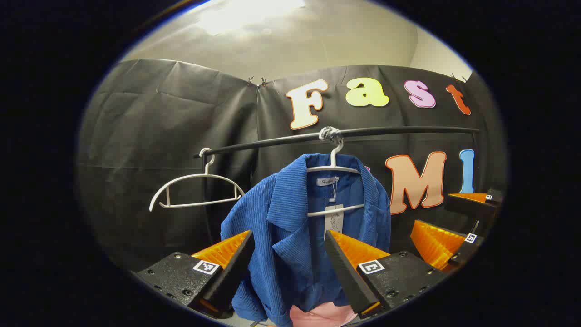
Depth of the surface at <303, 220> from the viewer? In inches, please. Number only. 7.7
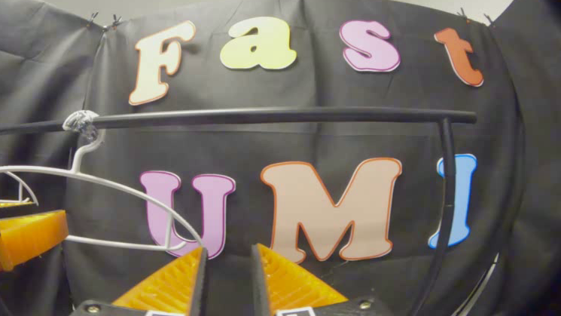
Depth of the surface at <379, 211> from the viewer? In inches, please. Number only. 22.5
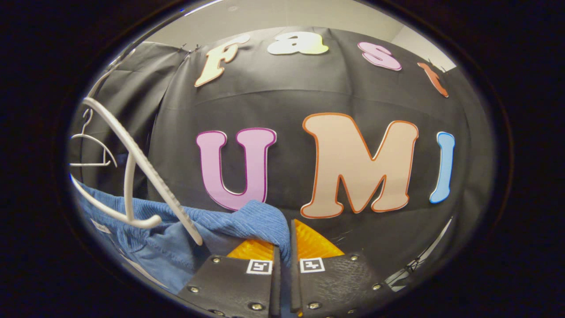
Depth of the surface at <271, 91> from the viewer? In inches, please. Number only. 14.7
